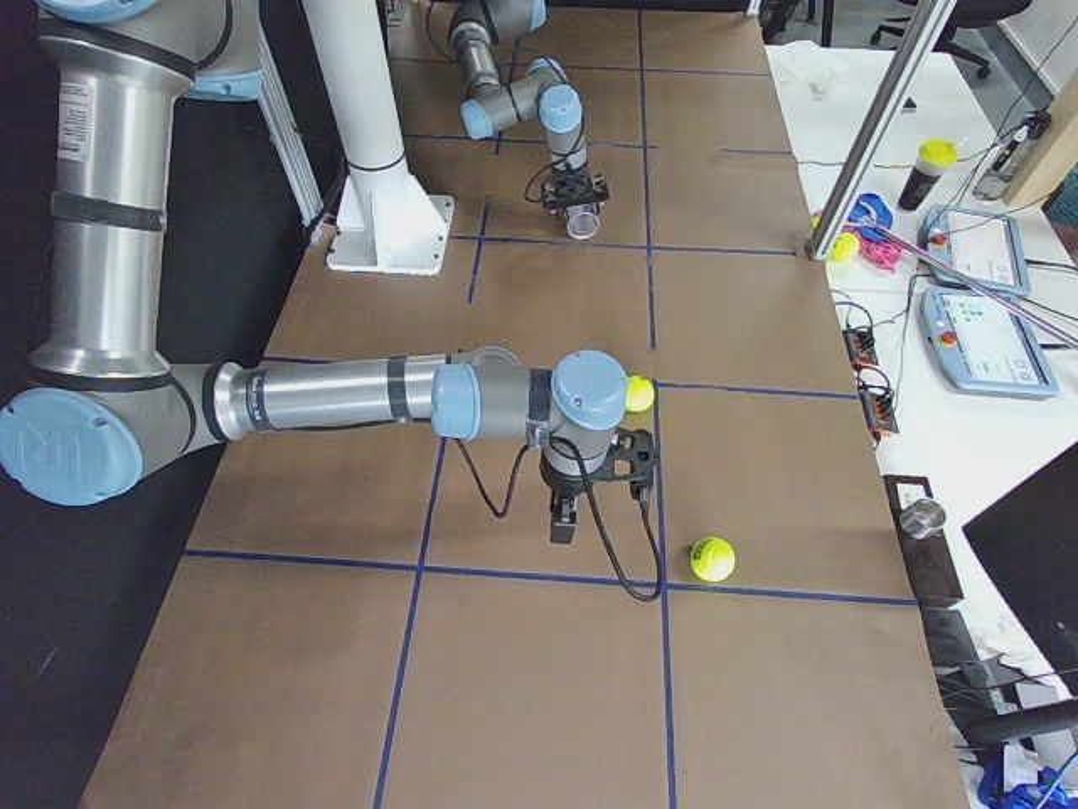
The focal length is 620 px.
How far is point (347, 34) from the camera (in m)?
1.056
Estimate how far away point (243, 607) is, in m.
0.985
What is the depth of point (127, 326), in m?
0.581
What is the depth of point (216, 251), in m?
1.218
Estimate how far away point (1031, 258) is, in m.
1.585
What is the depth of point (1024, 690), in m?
0.984
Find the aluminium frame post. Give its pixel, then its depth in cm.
(886, 113), 113.7 cm
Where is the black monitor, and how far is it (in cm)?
(1031, 533), 87.4 cm
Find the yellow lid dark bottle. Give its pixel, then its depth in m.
(932, 159), 1.568 m
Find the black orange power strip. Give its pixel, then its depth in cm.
(880, 410), 128.1 cm
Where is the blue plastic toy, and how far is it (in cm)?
(871, 208), 168.5 cm
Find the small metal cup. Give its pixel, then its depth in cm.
(922, 518), 108.1 cm
